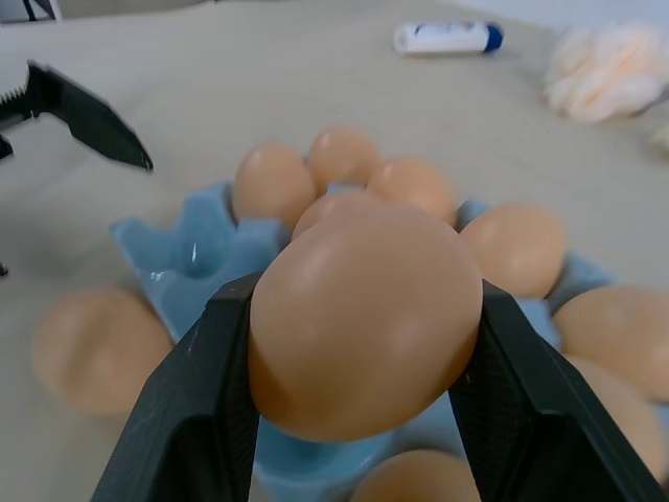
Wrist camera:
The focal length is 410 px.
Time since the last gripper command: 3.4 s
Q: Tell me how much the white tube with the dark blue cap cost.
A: I can't tell what the tube cost, because the photo doesn't show its price.
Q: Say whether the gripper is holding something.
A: Yes, the gripper is holding a brown egg.
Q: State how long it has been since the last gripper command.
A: It has been 3.4 s since the last gripper command.
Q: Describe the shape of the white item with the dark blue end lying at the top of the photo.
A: A short cylinder
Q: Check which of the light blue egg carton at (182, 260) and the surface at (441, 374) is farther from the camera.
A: The light blue egg carton at (182, 260) is the farther one.
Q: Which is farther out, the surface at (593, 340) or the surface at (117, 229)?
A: The surface at (117, 229) is further.
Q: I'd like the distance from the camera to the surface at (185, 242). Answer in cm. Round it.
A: The surface at (185, 242) sits about 21 centimetres away.
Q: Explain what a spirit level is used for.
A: A spirit level is used to check whether a surface is perfectly horizontal or vertical.
